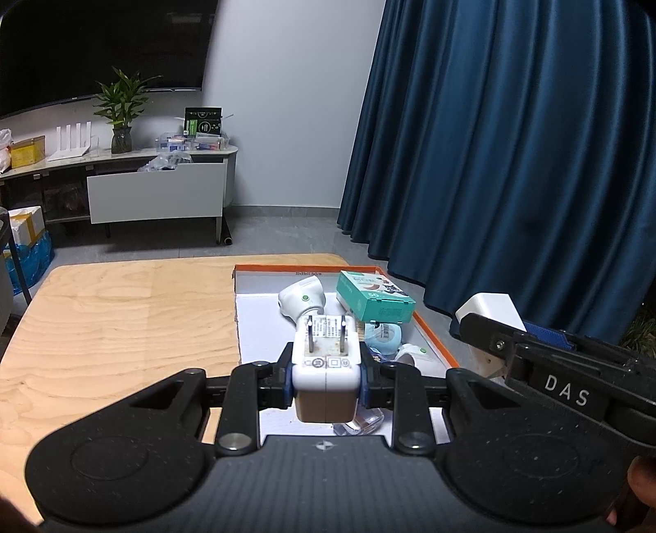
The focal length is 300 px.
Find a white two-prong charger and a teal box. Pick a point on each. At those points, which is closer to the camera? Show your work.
White two-prong charger: at (325, 369), depth: about 10.4 cm
Teal box: at (374, 301), depth: about 24.2 cm
Depths: 10.4 < 24.2
Answer: white two-prong charger
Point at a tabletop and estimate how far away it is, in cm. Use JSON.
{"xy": [114, 328], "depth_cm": 27.0}
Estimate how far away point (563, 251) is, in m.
0.634
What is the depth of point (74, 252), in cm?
89.7
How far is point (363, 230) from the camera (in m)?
1.444
